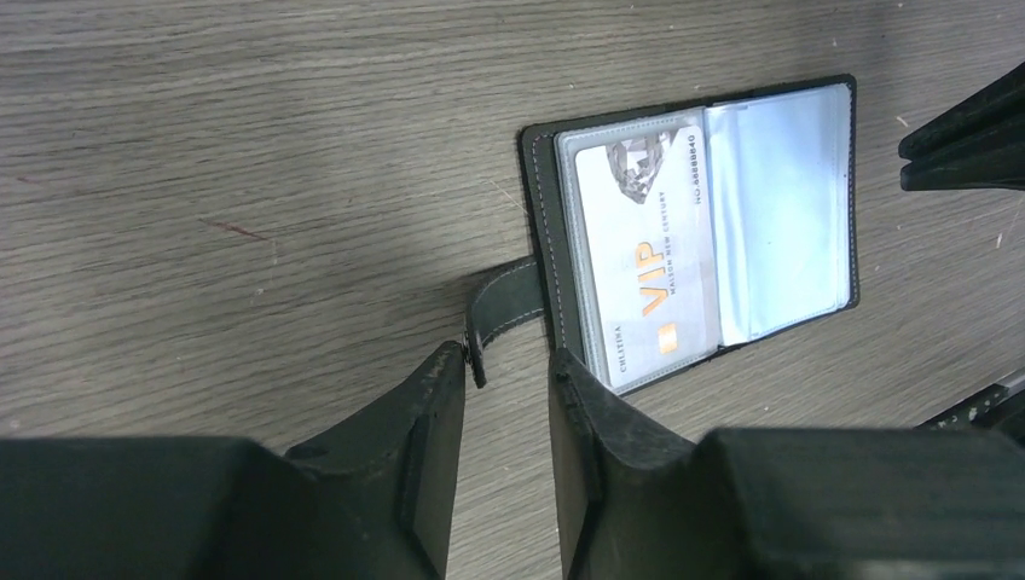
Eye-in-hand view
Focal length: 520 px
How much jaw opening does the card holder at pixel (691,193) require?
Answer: 99 mm.
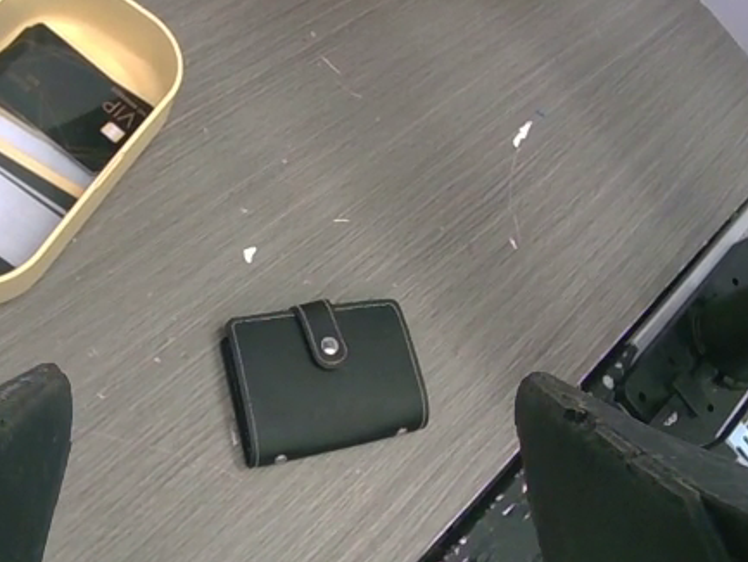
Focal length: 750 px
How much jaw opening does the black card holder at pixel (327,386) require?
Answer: 106 mm.
